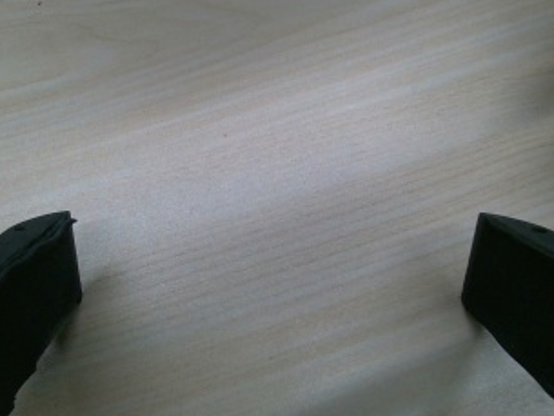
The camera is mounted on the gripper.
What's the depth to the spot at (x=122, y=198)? 0.106 meters
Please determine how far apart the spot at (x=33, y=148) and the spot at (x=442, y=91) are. 0.129 meters
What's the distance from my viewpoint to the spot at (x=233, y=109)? 0.122 meters
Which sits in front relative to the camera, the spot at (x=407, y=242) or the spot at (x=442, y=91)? the spot at (x=407, y=242)
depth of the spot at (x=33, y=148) 0.110 meters
